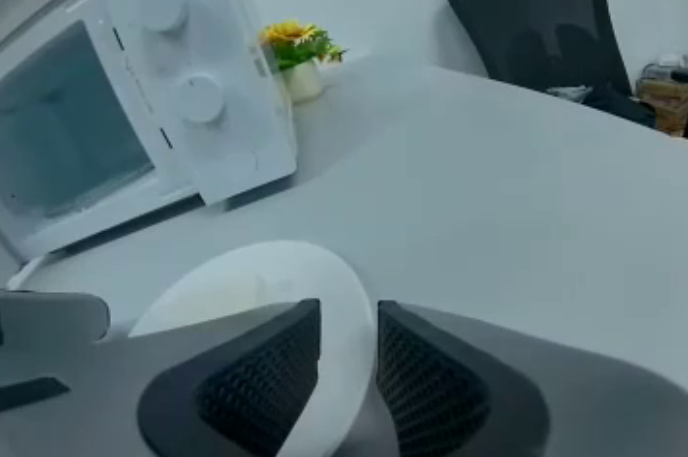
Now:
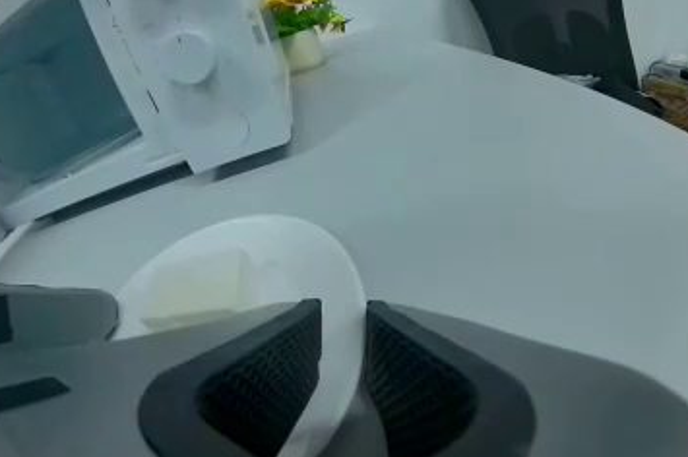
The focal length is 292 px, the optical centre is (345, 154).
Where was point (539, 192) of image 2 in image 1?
[529, 205]
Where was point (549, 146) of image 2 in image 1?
[538, 161]
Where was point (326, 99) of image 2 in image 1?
[328, 129]
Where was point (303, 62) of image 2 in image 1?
[303, 93]
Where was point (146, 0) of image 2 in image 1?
[158, 47]
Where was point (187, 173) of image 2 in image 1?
[199, 204]
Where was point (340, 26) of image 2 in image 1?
[337, 56]
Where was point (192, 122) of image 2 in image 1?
[204, 157]
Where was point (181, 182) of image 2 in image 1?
[194, 213]
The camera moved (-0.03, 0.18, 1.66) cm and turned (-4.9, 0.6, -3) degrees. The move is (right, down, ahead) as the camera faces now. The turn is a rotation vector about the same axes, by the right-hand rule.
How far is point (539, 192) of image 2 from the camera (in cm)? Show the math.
Match in image 1: (529, 205)
Lens distortion: too large to triangulate
Depth by eye ≈ 14.7 cm
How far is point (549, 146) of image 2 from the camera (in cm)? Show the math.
Match in image 1: (538, 161)
Lens distortion: too large to triangulate
Depth by eye ≈ 17.8 cm
